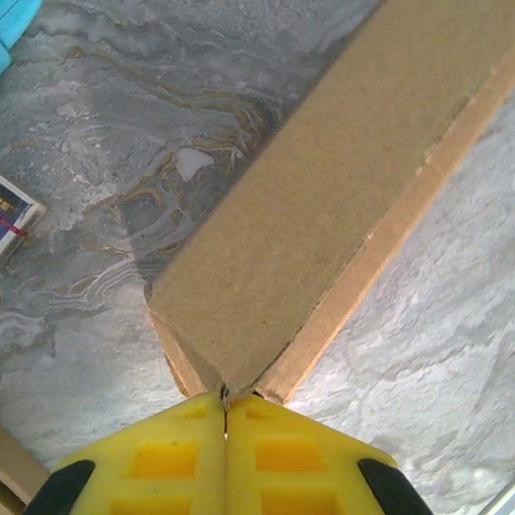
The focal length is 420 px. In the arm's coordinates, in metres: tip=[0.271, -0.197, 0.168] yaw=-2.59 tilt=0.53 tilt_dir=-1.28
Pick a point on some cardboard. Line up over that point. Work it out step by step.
Cardboard: pixel (249, 303)
Spot straight below the gripper: (185, 335)
Error right in the picture ≈ 0.007 m
Error up in the picture ≈ 0.025 m
Picture right, in the arm's axes = (cos(yaw), sin(yaw)) = (cos(-2.59), sin(-2.59)) = (-0.852, -0.524)
Picture up, in the arm's axes = (-sin(yaw), cos(yaw)) = (0.524, -0.852)
Move = error right × picture right + error up × picture up = 0.007 × (-0.852, -0.524) + 0.025 × (0.524, -0.852) = (0.007, -0.025) m
Goal = tip + move = (0.271, -0.197) + (0.007, -0.025) = (0.278, -0.222) m
Distance to move = √(0.007² + (-0.025)²) = 0.026 m
Lined up already (within 0.02 m)? 0.026 ≥ 0.02, so no
